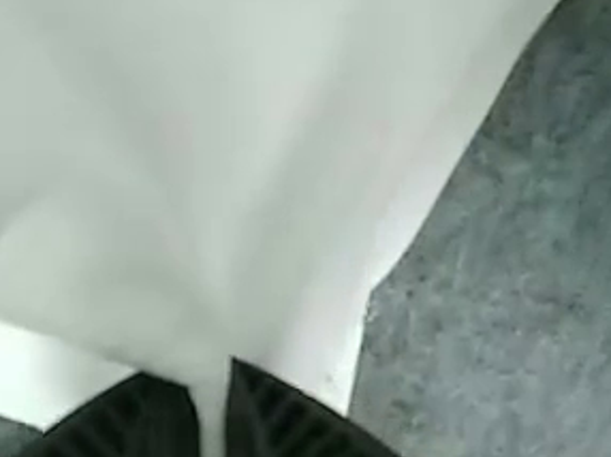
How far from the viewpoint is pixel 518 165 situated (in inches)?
6.19

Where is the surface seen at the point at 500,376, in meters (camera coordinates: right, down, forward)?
(0.036, 0.027, 0.182)

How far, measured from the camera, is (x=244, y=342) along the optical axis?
0.469 ft

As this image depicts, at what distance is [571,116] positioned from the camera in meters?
0.157

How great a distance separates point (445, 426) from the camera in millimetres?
183

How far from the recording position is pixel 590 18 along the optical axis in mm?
148

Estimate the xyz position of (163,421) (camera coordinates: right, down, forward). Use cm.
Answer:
(-1.7, 2.3, 11.7)

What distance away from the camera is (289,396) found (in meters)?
0.124

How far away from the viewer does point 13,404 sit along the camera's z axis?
0.141m

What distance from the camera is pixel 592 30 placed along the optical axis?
0.491ft

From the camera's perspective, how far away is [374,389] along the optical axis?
0.570 feet
